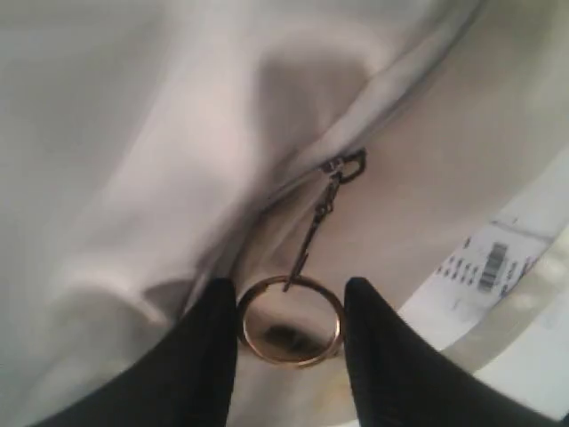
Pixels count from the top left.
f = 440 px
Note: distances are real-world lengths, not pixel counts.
The segment joining the spot at x=464, y=189 and the spot at x=501, y=40 has a length of 78 millimetres.
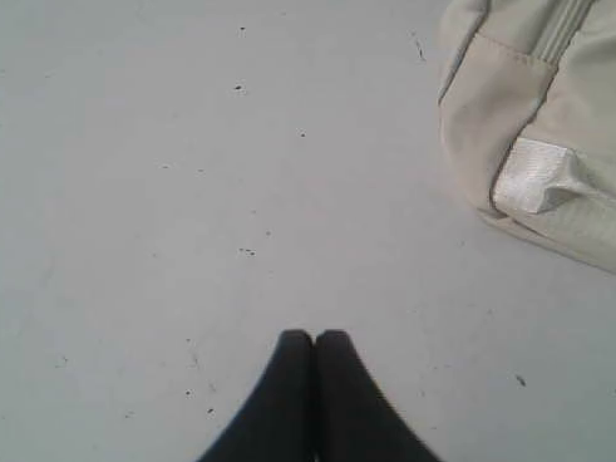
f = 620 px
The segment joining the spot at x=24, y=4 and the spot at x=338, y=231 has a length of 404 millimetres.
